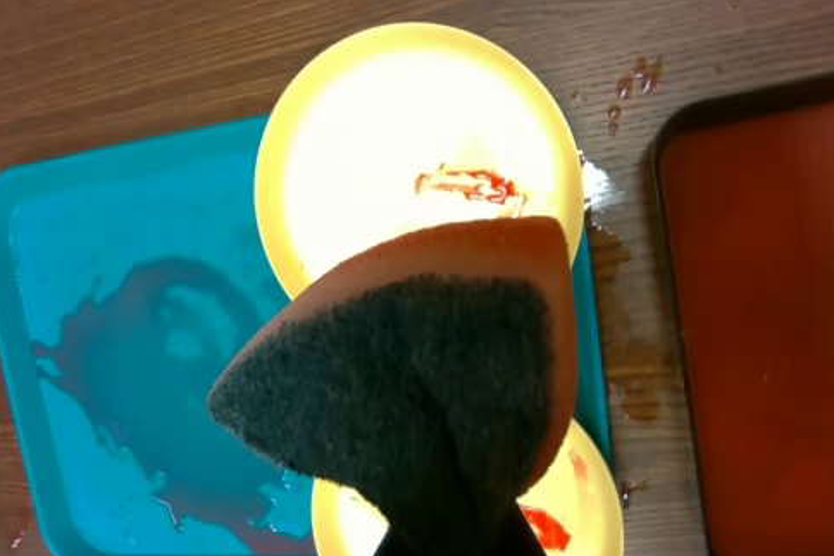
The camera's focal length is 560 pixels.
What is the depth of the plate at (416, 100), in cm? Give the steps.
Actual size ≈ 17.5 cm
Opposite edges: (258, 170), (571, 135)
Apparent size = √((571 - 258)² + (170 - 135)²) = 315 px
Distance from the camera = focal length · actual size / apparent size = 560 · 17.5 / 315 = 31.1 cm
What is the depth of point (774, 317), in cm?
30.1
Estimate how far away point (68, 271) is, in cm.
38.9
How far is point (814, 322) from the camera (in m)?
0.297
